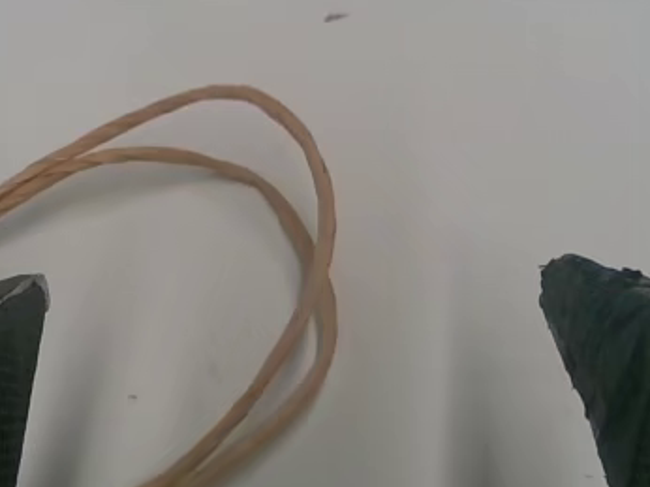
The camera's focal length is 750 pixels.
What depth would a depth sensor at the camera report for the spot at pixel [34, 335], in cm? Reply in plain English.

The spot at pixel [34, 335] has a depth from the camera of 9.4 centimetres.

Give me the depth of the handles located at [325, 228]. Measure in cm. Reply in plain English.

The camera is separated from the handles located at [325, 228] by 16.9 centimetres.

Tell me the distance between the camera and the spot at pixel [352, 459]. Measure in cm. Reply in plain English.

From where the picture was taken, the spot at pixel [352, 459] is about 13.9 centimetres away.

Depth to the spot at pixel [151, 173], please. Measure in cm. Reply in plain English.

In this image, the depth of the spot at pixel [151, 173] is roughly 17.9 centimetres.

